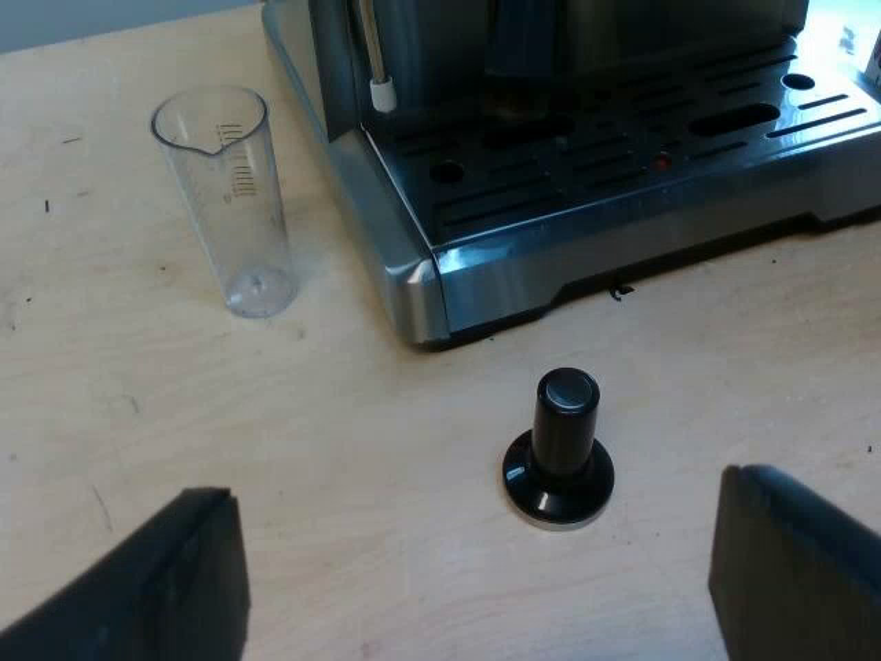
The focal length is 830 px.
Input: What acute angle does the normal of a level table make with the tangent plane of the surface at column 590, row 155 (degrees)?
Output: 88 degrees.
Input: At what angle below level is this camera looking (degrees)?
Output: 48 degrees.
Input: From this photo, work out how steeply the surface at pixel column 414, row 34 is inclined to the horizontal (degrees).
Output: 88 degrees.
